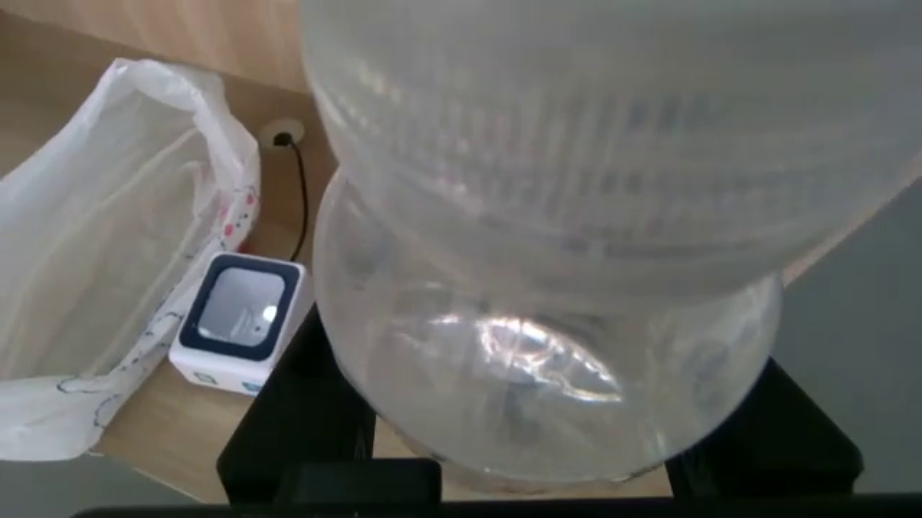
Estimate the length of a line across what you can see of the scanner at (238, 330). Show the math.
Real span ~ 12.7 cm
Edges: (213, 386), (270, 260)
Span in pixels = sqrt((270 - 213)**2 + (386 - 260)**2) = 138 px
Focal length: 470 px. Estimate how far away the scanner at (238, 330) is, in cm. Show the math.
Depth = focal length * real span / span in pixels = 470 * 12.7 / 138 = 43.3 cm
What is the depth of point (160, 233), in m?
0.53
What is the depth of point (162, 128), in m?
0.53
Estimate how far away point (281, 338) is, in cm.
41.9
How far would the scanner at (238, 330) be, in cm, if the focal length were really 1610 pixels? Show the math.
Depth = focal length * real span / span in pixels = 1610 * 12.7 / 138 = 148.2 cm
